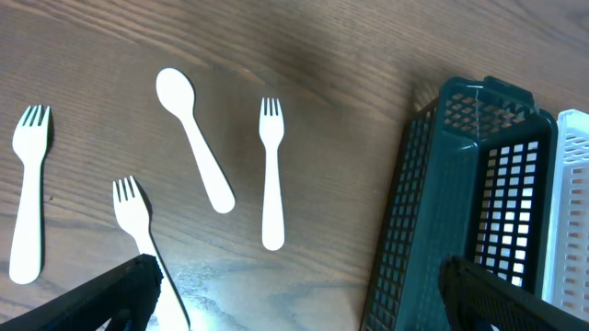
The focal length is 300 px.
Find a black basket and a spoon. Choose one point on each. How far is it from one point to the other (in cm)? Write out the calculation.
Black basket: pixel (469, 207), depth ≈ 34.8 cm
Spoon: pixel (172, 83), depth ≈ 30.7 cm
Difference in the image plane ≈ 35.7 cm
Depth difference = 34.8 - 30.7 = 4.1 cm
Total distance = √(difference in the image plane² + depth difference²) = √(35.7² + 4.1²) = 35.9 cm
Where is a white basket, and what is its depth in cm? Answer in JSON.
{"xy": [565, 291], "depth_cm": 34.5}
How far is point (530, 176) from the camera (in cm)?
29.0
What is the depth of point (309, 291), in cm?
30.4
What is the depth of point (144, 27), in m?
0.310
